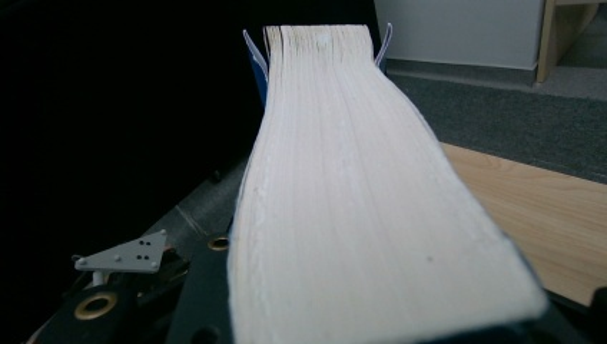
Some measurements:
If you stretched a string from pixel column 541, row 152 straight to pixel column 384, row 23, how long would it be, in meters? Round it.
Just about 0.97 m.
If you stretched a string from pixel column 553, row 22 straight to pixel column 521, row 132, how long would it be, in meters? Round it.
Just about 0.43 m.
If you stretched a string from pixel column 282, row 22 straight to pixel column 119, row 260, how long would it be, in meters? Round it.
Just about 1.38 m.
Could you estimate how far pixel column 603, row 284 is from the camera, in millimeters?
About 293 mm from the camera.
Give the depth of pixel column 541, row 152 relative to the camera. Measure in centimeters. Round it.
Maybe 108 cm.
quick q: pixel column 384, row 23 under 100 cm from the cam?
No.
